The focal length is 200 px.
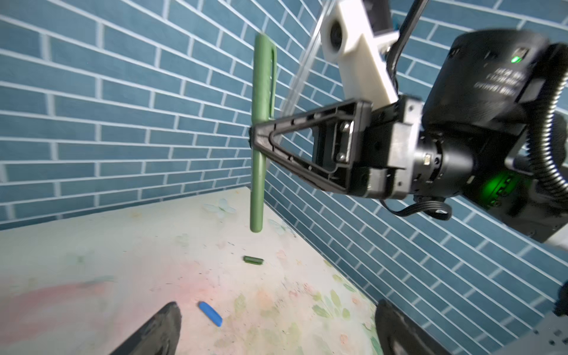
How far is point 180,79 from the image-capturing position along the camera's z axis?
45.9 cm

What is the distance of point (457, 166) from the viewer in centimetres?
14.8

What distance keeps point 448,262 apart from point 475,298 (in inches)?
4.25

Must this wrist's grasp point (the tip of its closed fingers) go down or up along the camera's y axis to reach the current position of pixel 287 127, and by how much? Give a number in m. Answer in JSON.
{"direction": "up", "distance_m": 0.094}

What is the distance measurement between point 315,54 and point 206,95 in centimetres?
43.8

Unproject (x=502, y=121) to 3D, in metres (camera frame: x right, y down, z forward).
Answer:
(0.153, -0.046, 0.134)

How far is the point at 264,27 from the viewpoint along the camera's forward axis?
1.785 ft

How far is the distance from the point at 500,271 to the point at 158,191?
957mm

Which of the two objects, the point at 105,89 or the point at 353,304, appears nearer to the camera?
the point at 105,89

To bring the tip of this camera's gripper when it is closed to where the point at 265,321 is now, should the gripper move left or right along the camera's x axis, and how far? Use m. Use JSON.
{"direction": "left", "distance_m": 0.024}

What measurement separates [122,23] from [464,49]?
480 millimetres

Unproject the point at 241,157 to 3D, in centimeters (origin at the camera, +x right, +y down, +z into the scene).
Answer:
(-13.8, -13.2, 77.7)

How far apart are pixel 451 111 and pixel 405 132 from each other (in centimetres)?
6.4

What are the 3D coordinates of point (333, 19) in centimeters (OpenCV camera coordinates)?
(4.2, -12.1, 14.8)

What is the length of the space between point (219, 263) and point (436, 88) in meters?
0.518

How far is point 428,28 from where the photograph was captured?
1.727 ft

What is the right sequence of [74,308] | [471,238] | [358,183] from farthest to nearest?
[471,238]
[74,308]
[358,183]

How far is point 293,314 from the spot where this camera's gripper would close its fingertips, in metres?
0.463

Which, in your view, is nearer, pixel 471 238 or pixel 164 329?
pixel 164 329

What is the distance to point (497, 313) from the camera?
21.17 inches

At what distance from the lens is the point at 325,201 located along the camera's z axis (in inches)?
30.37

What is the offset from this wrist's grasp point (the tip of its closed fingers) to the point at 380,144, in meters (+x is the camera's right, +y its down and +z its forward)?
(0.067, -0.080, 0.033)

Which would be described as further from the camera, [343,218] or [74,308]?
[343,218]

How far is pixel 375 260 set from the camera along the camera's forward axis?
698mm

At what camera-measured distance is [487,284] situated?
1.771ft

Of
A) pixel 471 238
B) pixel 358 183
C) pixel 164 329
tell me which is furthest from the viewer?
pixel 471 238

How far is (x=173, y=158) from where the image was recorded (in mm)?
558
